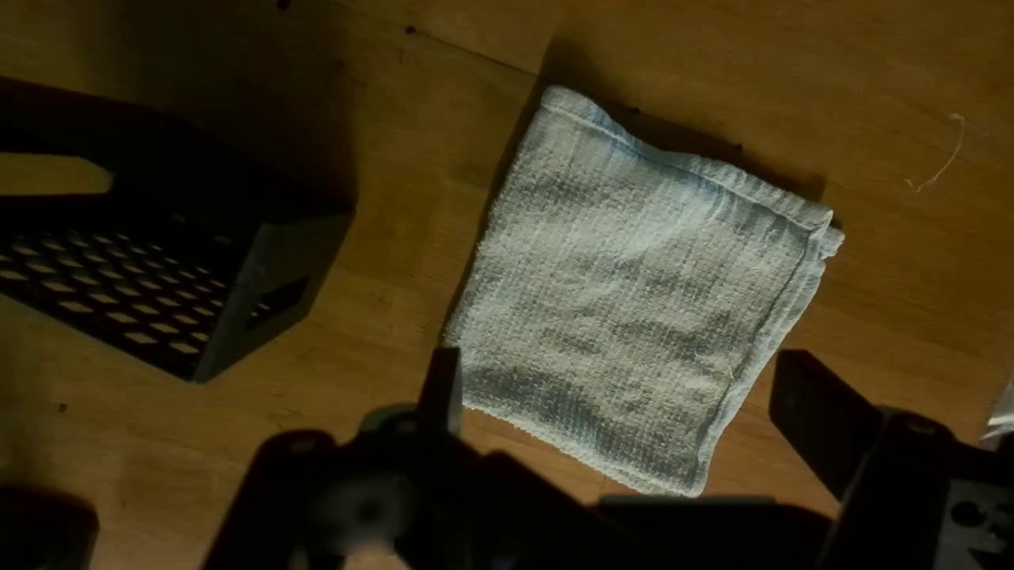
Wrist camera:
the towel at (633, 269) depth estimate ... 35.9cm
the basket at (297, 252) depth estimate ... 29.6cm
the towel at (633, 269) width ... 19.6cm
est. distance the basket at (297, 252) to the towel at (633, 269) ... 19.5cm
